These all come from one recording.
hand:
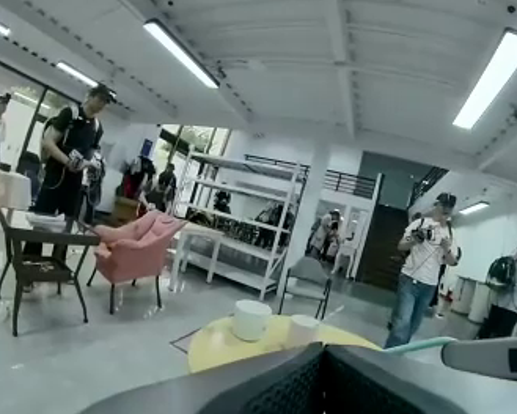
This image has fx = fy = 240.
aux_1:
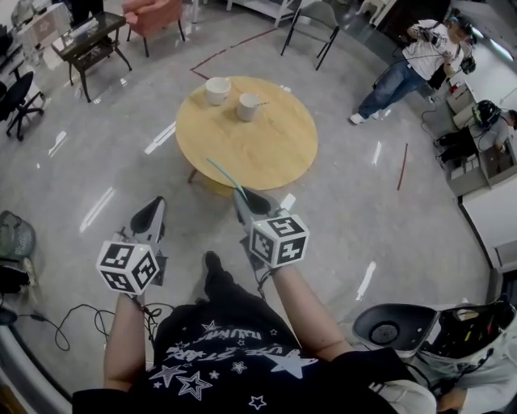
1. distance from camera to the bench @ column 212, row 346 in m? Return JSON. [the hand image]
{"answer_m": 0.55}
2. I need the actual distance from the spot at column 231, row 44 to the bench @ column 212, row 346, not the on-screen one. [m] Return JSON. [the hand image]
{"answer_m": 3.23}
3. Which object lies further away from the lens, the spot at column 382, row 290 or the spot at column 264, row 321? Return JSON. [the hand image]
{"answer": "spot at column 382, row 290"}
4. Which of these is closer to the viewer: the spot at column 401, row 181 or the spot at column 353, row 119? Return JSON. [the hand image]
{"answer": "spot at column 353, row 119"}
